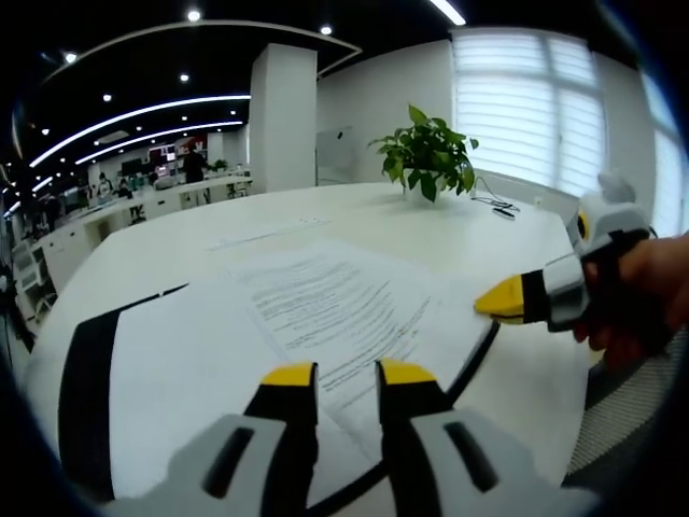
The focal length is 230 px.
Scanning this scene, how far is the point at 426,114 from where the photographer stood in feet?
7.002

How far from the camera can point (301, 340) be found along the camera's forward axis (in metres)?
0.182

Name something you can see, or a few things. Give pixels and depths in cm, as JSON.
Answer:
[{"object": "printed page", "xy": [335, 302], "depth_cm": 23.3}]

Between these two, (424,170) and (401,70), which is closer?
(424,170)

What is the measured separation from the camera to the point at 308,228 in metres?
0.491

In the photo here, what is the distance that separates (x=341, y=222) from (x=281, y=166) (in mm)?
2424

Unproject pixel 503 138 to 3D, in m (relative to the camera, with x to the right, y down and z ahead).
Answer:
(1.535, -1.172, 1.599)

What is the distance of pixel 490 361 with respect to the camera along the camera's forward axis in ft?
0.528

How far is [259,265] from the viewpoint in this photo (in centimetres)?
30.6

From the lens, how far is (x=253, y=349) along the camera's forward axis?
17.0 centimetres

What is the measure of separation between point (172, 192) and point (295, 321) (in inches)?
88.74

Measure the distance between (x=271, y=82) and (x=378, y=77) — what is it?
4.856ft

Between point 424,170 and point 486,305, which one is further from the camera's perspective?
point 424,170

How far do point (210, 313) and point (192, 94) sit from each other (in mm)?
5301

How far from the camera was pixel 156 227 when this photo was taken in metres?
0.553

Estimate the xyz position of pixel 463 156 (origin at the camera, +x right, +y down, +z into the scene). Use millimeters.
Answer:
(421, -365, 682)

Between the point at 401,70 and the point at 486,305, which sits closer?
the point at 486,305

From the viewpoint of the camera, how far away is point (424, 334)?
18.7 centimetres
